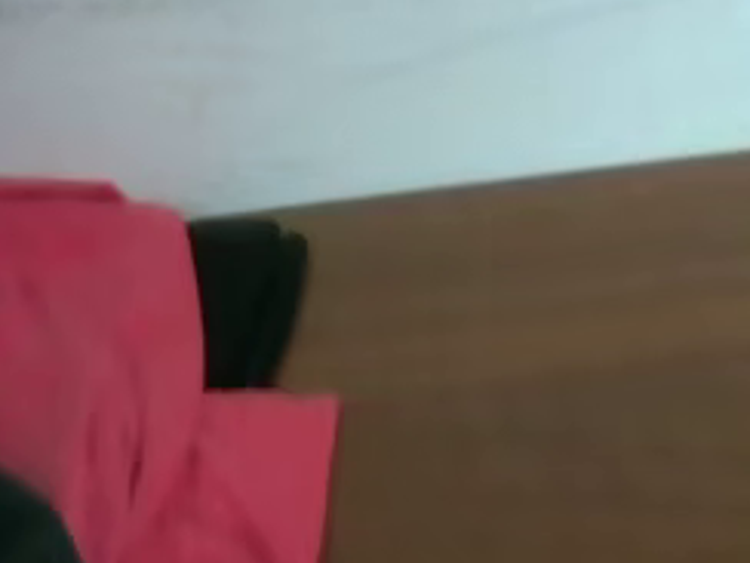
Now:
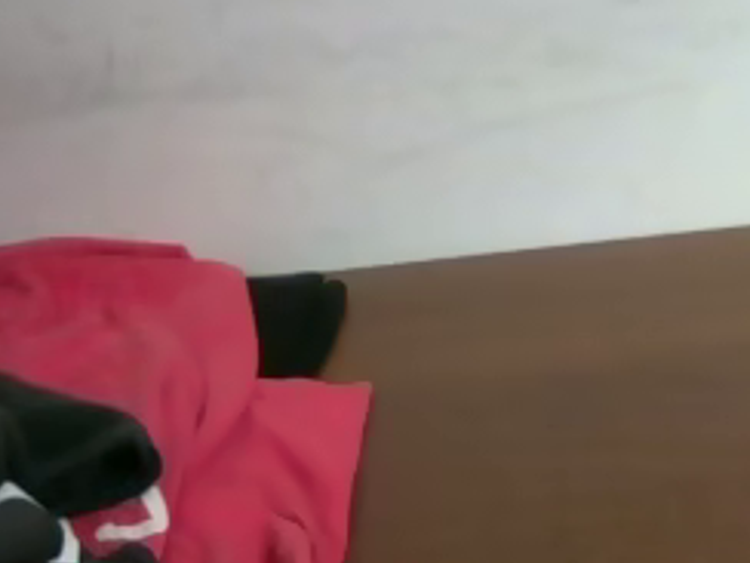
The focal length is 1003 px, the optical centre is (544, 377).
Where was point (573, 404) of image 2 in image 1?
[575, 431]
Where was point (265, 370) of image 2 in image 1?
[213, 378]
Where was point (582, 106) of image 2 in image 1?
[588, 11]
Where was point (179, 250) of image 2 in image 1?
[108, 190]
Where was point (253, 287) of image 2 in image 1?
[196, 242]
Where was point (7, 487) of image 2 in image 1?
out of view
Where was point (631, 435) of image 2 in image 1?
[643, 484]
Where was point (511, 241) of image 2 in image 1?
[502, 167]
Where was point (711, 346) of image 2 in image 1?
[737, 342]
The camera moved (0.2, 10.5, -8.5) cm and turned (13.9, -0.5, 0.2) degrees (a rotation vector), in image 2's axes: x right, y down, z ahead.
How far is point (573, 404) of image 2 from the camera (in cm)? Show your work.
In image 1: (575, 431)
Lens distortion: small
Without the rotation = (575, 431) rotated by (-13.9, 0.5, -0.2) degrees = (586, 683)
Disparity in y = 683 - 404 = 279 px
Pixels from centre = 683 - 377 = 306 px
Depth = (focal length * move down - pixels from centre * move ahead) / disparity = (1003 * 10.5 - 306 * (-8.5)) / 279 = (10531.5 - (-2601)) / 279 = 13132.5 / 279 = 47.1 cm
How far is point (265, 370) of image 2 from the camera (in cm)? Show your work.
In image 1: (213, 378)
Lens distortion: small
Without the rotation = (213, 378) rotated by (-13.9, 0.5, -0.2) degrees = (213, 627)
Disparity in y = 627 - 370 = 257 px
Pixels from centre = 627 - 377 = 250 px
Depth = (focal length * move down - pixels from centre * move ahead) / disparity = (1003 * 10.5 - 250 * (-8.5)) / 257 = (10531.5 - (-2125)) / 257 = 12656.5 / 257 = 49.2 cm
